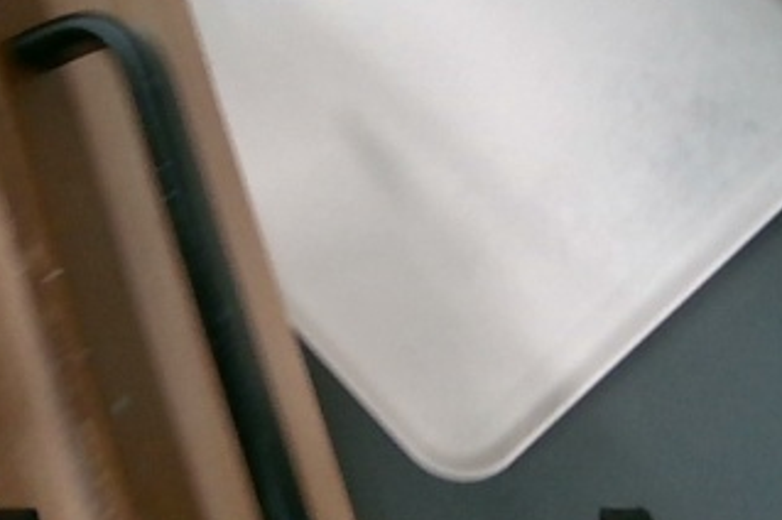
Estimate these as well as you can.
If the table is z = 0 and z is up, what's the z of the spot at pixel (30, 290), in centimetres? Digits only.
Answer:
28.5
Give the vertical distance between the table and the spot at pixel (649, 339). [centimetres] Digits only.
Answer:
0.0
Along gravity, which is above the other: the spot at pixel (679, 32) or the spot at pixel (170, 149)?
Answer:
spot at pixel (170, 149)
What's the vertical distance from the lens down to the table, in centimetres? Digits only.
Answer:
43.9
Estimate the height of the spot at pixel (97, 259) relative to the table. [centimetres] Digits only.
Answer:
26.2
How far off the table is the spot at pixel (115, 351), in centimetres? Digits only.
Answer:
26.5
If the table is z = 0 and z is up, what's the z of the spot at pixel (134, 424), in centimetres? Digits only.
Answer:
26.7
